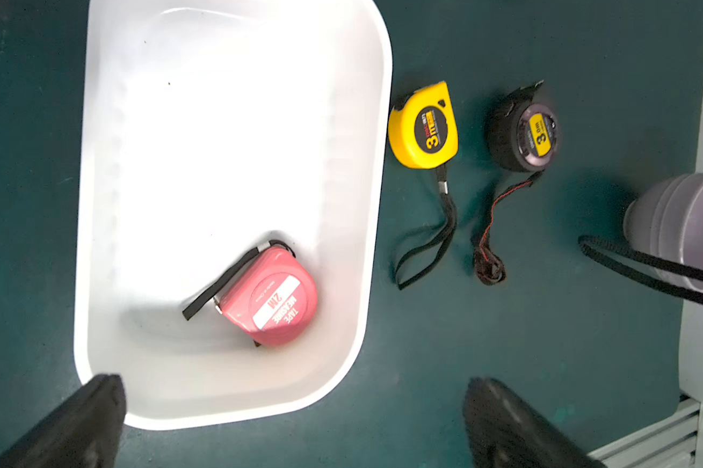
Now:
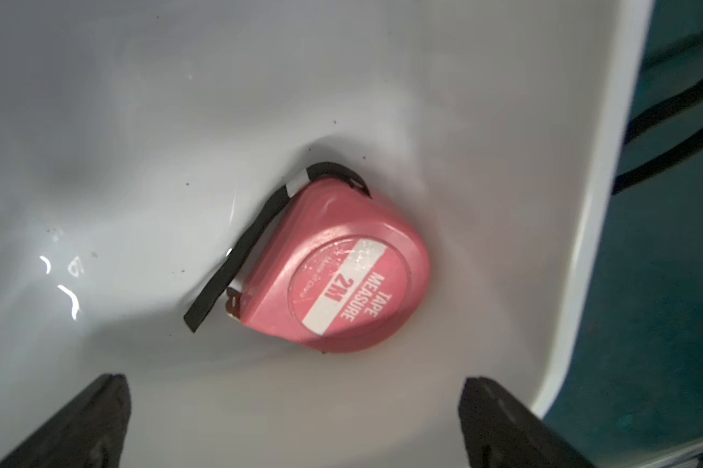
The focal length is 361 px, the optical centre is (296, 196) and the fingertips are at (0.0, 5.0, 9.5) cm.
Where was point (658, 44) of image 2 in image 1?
[412, 226]
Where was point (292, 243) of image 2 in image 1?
[257, 272]
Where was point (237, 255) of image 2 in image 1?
[223, 279]
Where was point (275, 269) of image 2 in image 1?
[247, 283]
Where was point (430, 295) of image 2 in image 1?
[316, 315]
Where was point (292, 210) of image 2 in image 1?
[259, 257]
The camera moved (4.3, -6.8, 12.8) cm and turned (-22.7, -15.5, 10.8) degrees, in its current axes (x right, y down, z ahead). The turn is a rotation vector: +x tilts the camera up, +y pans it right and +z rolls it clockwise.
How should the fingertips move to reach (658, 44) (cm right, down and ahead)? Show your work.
Match in image 1: (412, 226)
Lens distortion: small
Corrected for the turn = (412, 226) rotated by (22.7, 15.5, -10.8) degrees = (536, 34)
Parallax in x = 536 - 658 = -122 px
Pixels from centre = 536 - 296 = 240 px
Depth = (focal length * move right - pixels from centre * move ahead) / parallax = (361 * 4.3 - 240 * 12.8) / (-122) = (1552.3 - 3072) / (-122) = -1519.7 / (-122) = 12.5 cm
Right of the camera ≈ 12.6 cm
Down from the camera ≈ -4.9 cm
From the fingertips = (right, down, depth) - fingertips = (12.6, -4.9, 12.5) - (0.0, 5.0, 9.5) = (12.6, -9.9, 3.0) cm
Between the fingers? no
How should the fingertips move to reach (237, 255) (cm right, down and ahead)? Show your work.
Match in image 1: (223, 279)
Lens distortion: small
Corrected for the turn = (223, 279) rotated by (22.7, 15.5, -10.8) degrees = (326, 136)
Parallax in y = 136 - 255 = -119 px
Pixels from centre = 136 - 196 = -60 px
Depth = (focal length * move down - pixels from centre * move ahead) / parallax = (361 * (-6.8) - (-60) * 12.8) / (-119) = (-2454.8 - (-768)) / (-119) = -1686.8 / (-119) = 14.2 cm
Right of the camera = (x - centre x) * depth / focal length = (237 - 296) * 14.2 / 361 = -2.3 cm
Down from the camera = (y - centre y) * depth / focal length = (255 - 196) * 14.2 / 361 = 2.3 cm
From the fingertips = (right, down, depth) - fingertips = (-2.3, 2.3, 14.2) - (0.0, 5.0, 9.5) = (-2.3, -2.7, 4.7) cm
Between the fingers? no
